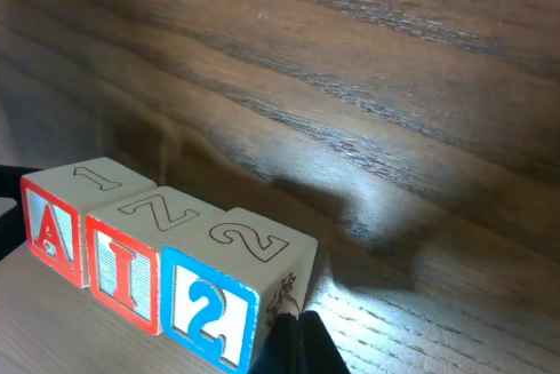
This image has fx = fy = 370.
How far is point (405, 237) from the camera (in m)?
0.092
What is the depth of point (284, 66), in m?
0.094
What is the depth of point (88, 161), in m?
0.132
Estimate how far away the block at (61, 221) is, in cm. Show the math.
True span ≈ 4.0 cm
Edge pixels: (37, 257), (105, 158)
Span in pixels = √((105 - 37)² + (257 - 158)²) = 120 px
Distance from the camera = focal length · true span / span in pixels = 370 · 4.0 / 120 = 12.3 cm
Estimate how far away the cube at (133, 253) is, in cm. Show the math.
True span ≈ 4.0 cm
Edge pixels: (106, 305), (169, 187)
Span in pixels = √((169 - 106)² + (305 - 187)²) = 134 px
Distance from the camera = focal length · true span / span in pixels = 370 · 4.0 / 134 = 11.0 cm
